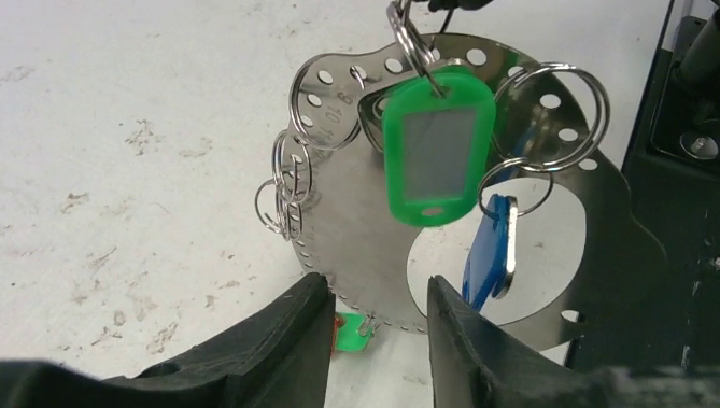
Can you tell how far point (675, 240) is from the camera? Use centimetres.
31.5 centimetres
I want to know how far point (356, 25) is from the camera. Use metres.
0.459 metres
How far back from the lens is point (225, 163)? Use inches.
14.4 inches
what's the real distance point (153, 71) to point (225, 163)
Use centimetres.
13.0 centimetres
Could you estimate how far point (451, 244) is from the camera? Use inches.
12.6 inches
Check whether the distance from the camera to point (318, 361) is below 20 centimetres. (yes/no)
yes
